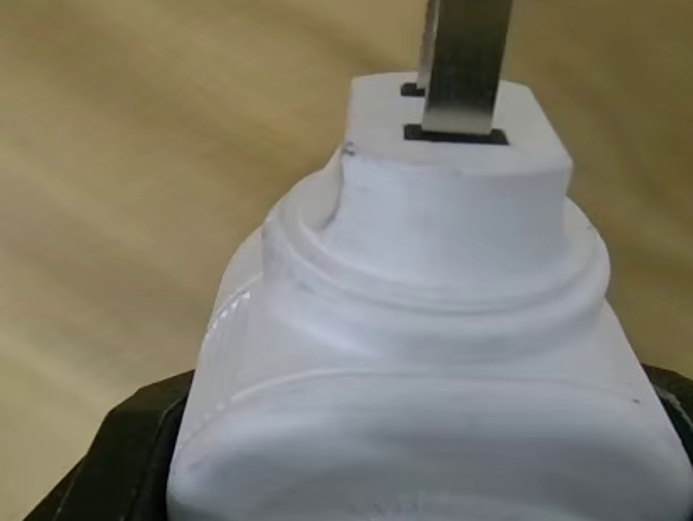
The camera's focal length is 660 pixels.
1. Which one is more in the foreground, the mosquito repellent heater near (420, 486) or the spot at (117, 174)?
mosquito repellent heater near (420, 486)
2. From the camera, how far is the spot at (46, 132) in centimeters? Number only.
11.2
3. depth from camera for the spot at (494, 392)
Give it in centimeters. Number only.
6.1
